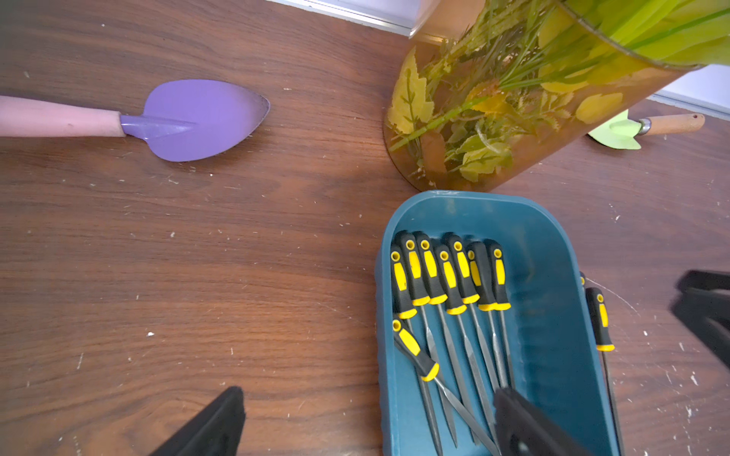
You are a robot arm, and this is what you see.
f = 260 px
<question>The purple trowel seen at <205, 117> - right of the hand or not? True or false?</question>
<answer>false</answer>
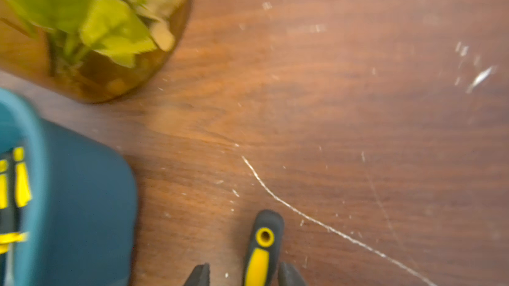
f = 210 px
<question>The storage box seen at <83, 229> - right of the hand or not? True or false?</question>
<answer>false</answer>
